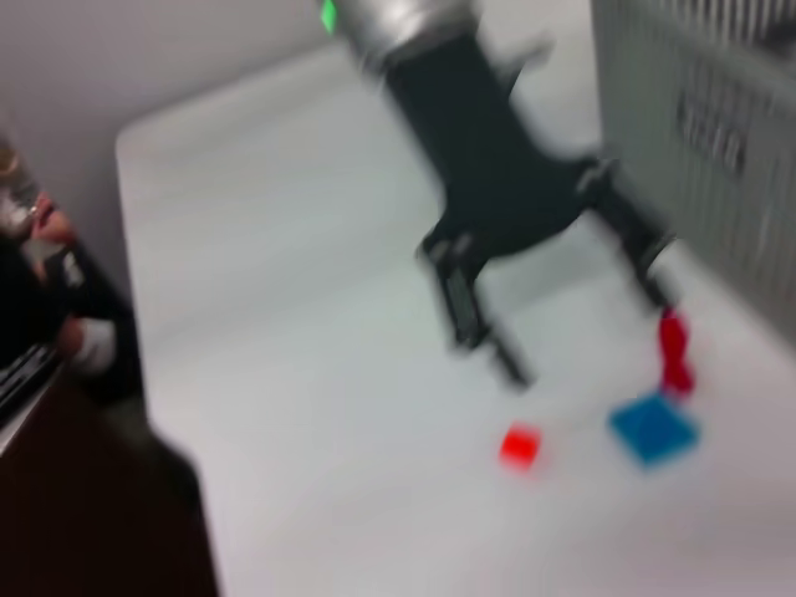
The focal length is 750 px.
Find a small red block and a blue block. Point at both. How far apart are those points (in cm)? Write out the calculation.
Small red block: pixel (521, 443), depth ≈ 38.6 cm
Blue block: pixel (653, 429), depth ≈ 37.3 cm
Offset in the image plane ≈ 6.3 cm
Depth offset = 38.6 - 37.3 = 1.3 cm
Straight-line distance = √(offset in the image plane² + depth offset²) = √(6.3² + 1.3²) = 6.4 cm
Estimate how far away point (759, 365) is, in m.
0.40
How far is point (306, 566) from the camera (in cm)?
38.2
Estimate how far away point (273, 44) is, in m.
0.75
